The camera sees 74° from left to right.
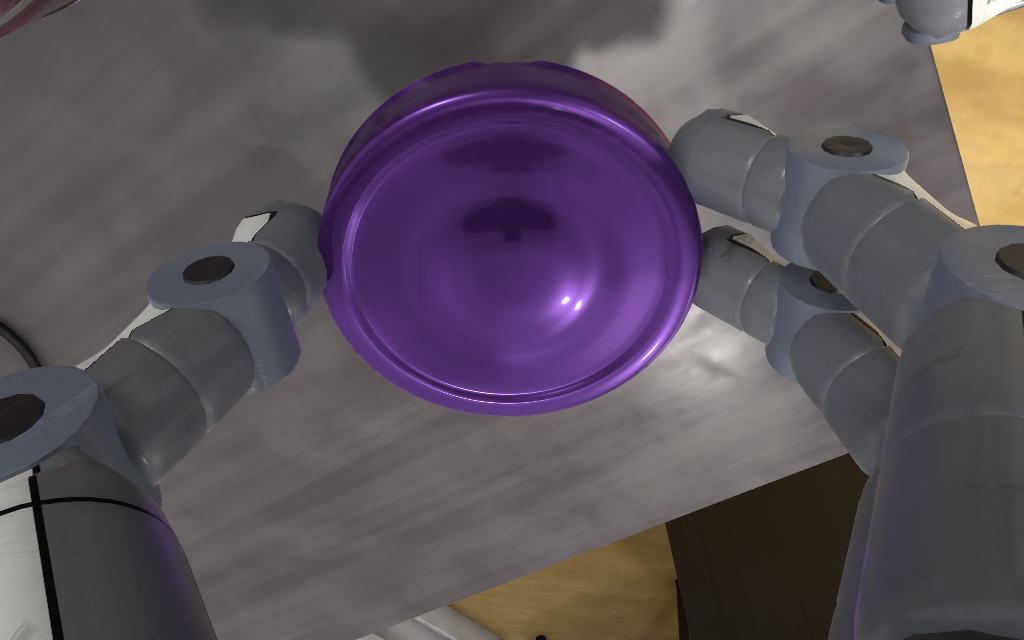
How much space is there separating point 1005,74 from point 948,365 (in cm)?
118.6

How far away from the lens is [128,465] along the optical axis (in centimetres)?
8.5

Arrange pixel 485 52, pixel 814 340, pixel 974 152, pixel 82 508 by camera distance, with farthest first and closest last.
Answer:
pixel 974 152, pixel 485 52, pixel 814 340, pixel 82 508

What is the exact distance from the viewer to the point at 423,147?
0.357ft

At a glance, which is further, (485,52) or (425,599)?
(425,599)

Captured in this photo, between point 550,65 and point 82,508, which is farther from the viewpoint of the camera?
point 550,65

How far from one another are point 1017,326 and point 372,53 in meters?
0.196

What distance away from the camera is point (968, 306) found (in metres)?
0.067

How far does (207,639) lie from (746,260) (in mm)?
98

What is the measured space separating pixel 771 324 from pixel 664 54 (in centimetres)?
13.2

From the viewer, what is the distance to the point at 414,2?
8.09 inches

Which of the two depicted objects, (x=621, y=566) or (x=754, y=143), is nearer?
(x=754, y=143)

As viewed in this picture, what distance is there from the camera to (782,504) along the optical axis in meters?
1.265

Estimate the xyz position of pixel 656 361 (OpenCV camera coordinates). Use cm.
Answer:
(6.3, 1.8, 29.8)

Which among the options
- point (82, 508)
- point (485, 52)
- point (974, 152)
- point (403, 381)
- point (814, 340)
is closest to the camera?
point (82, 508)

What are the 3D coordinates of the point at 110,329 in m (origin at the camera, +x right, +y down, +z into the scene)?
(-0.166, 0.004, 0.282)

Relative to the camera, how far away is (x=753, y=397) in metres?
0.313

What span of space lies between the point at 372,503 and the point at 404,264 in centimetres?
26.3

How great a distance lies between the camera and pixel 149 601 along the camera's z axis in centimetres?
6.1

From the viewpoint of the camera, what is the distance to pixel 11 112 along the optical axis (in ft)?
0.736

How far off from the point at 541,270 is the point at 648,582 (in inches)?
72.81

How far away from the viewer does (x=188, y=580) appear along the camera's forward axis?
0.069 m

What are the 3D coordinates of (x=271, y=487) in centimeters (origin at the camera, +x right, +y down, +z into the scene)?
(-12.3, 8.5, 34.7)
